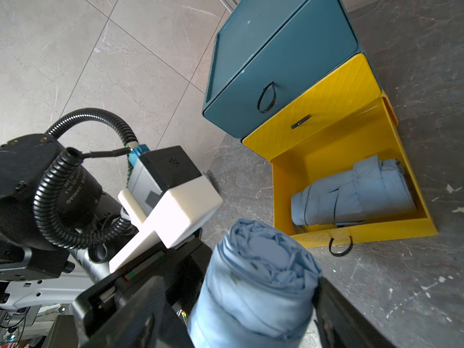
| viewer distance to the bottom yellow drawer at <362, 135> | 322 mm |
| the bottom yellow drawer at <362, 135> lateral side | Right |
